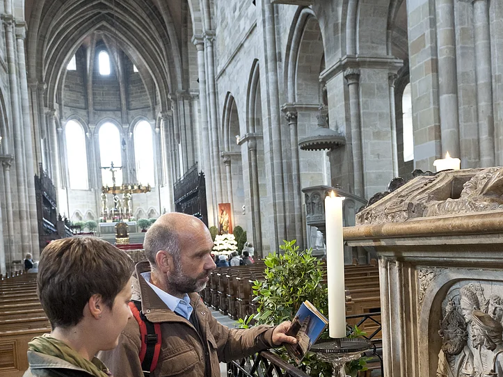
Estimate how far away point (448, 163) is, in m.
2.66
